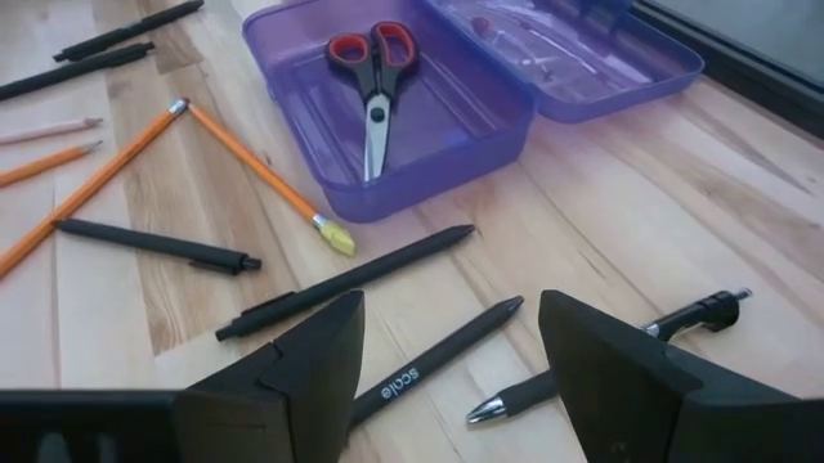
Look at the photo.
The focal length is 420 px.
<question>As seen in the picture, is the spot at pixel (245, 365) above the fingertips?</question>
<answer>No.</answer>
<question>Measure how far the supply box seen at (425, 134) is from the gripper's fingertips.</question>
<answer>198 millimetres.</answer>
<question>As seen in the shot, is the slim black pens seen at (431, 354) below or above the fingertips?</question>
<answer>Below.</answer>
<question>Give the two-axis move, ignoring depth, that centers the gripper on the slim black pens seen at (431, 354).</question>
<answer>Left: 3 millimetres; down: 64 millimetres.</answer>
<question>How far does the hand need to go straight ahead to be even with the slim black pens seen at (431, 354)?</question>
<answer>66 millimetres.</answer>
